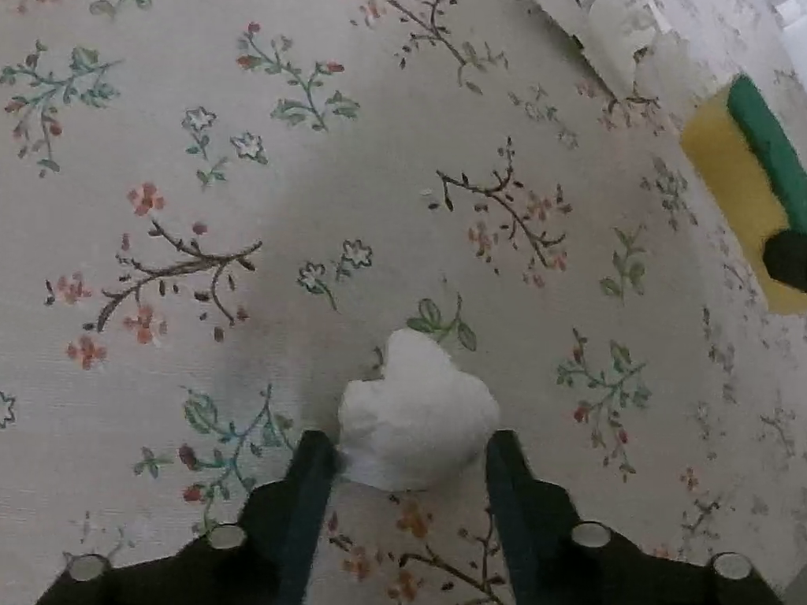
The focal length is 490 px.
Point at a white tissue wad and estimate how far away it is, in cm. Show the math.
Position in the image: (410, 428)
Opposite edges: (361, 482), (457, 370)
Apparent size = sqrt((457 - 361)^2 + (482 - 370)^2) = 148 px
True size ≈ 3.4 cm
Depth = focal length * true size / apparent size = 490 * 3.4 / 148 = 11.3 cm
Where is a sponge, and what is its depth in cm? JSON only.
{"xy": [734, 143], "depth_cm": 13.1}
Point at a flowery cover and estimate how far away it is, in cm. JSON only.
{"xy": [196, 118], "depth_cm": 12.4}
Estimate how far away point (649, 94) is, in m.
0.212
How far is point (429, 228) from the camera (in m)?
0.146
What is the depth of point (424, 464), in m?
0.106
